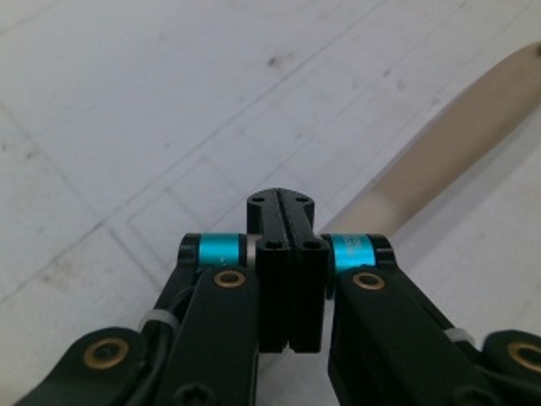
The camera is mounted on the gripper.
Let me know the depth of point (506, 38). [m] That's 0.186 meters.
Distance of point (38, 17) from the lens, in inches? The depth is 7.1 inches.
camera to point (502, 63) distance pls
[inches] Roughly 6.8 inches.
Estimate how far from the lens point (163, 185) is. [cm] 14.1 centimeters, roughly.
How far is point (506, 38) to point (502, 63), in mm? Looks like 24 millimeters.
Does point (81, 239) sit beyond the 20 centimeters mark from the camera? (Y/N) N
